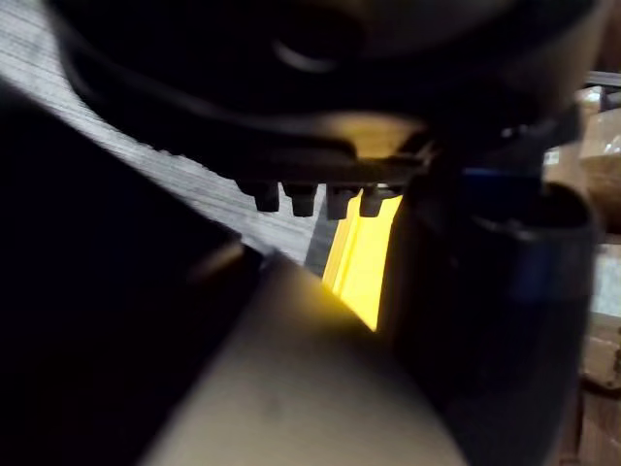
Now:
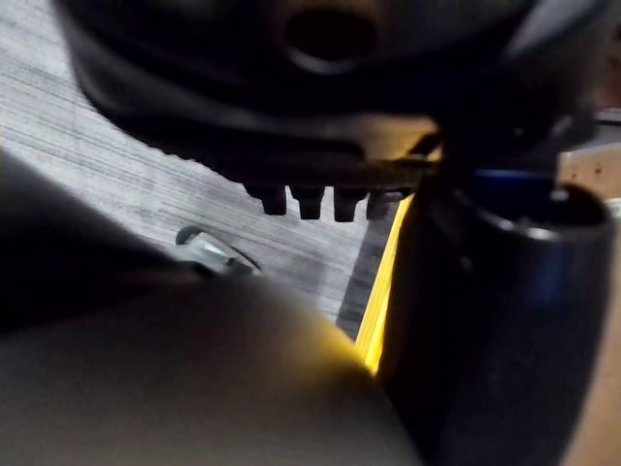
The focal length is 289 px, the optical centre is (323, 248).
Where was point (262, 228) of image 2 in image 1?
[214, 184]
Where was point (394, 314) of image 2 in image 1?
on the gripper
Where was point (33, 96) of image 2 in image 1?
out of view
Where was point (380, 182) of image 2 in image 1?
on the gripper
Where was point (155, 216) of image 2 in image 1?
hidden
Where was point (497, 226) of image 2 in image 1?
on the gripper
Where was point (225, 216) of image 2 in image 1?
[171, 171]
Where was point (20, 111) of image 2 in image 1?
out of view
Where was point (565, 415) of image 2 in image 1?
on the gripper
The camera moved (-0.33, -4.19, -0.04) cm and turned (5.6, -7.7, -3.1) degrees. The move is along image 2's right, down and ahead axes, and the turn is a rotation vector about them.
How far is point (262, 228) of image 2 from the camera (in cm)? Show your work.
Same point in image 1: (214, 184)
Lens distortion: small
Without the rotation = (214, 184) rotated by (-5.6, 7.7, 3.1) degrees = (261, 211)
Disparity in y = 211 - 228 = -17 px
Pixels from centre = 211 - 248 = -37 px
Depth = (focal length * move down - pixels from centre * move ahead) / disparity = (289 * (-4.19) - (-37) * (-0.04)) / (-17) = (-1210.91 - 1.48) / (-17) = -1212.39 / (-17) = 71.3 cm
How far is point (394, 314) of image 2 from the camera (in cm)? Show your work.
Same point in image 1: it moves with the camera, so can't triangulate
Estimated depth: about 6.1 cm
